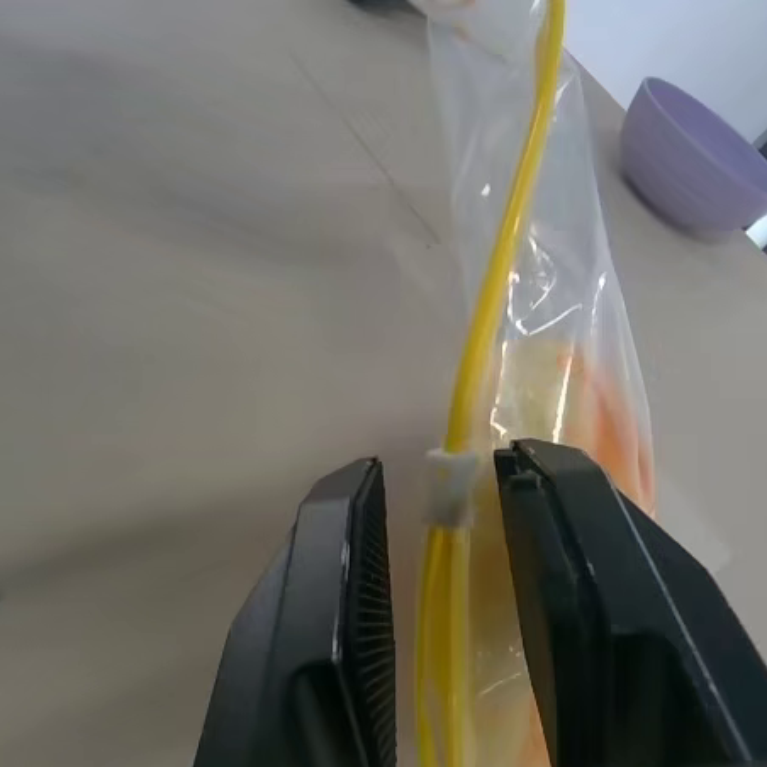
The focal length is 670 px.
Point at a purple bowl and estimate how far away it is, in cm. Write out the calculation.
Location: (693, 168)
Edges: (629, 113), (752, 221)
Size in pixels = sqrt((752 - 629)**2 + (221 - 113)**2) = 164 px
True size ~ 10.9 cm
Depth = focal length * true size / size in pixels = 670 * 10.9 / 164 = 44.5 cm
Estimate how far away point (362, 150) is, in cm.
27.5
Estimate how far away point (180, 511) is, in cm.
14.3
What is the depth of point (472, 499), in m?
0.091
